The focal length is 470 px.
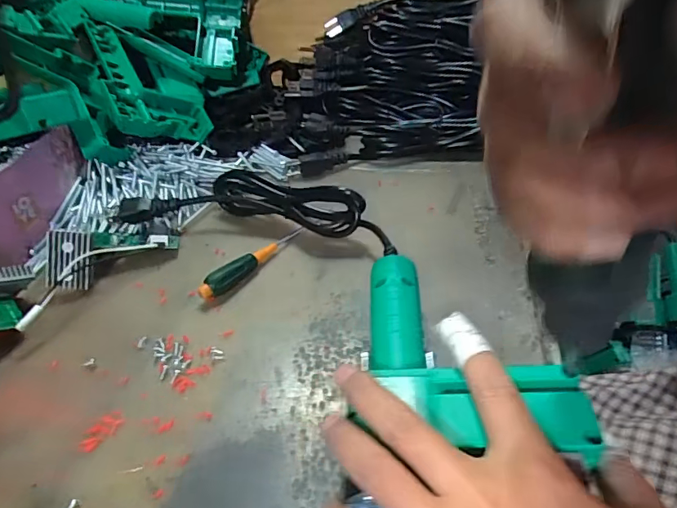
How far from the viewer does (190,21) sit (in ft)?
2.120

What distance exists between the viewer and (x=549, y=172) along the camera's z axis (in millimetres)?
136

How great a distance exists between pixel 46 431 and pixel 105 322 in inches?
3.51

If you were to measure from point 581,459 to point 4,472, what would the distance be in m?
0.308

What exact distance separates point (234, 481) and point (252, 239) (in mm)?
224

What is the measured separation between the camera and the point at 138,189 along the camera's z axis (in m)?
0.480

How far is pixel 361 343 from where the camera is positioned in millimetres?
320

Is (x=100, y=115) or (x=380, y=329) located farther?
(x=100, y=115)

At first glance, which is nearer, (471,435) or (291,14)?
(471,435)

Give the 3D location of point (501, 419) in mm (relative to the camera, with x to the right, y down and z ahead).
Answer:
(68, 69, 196)

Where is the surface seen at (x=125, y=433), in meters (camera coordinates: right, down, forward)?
(-0.128, 0.108, 0.284)

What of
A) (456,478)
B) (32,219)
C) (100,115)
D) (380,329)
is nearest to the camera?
(456,478)

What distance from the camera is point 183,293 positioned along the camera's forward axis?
1.235ft

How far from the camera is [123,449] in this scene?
0.905 feet

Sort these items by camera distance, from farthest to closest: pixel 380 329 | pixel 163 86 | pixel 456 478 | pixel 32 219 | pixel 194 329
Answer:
pixel 163 86, pixel 32 219, pixel 194 329, pixel 380 329, pixel 456 478

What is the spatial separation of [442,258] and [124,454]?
26.4cm

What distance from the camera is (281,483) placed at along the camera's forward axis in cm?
25.1

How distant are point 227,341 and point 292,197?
0.142 meters

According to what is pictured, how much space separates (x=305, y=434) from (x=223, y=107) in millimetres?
458

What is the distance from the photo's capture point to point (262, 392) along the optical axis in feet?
0.969

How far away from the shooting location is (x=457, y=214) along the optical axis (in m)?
0.424

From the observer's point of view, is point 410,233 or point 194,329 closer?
point 194,329

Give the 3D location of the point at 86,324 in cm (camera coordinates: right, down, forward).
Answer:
(-19.1, 5.4, 35.6)
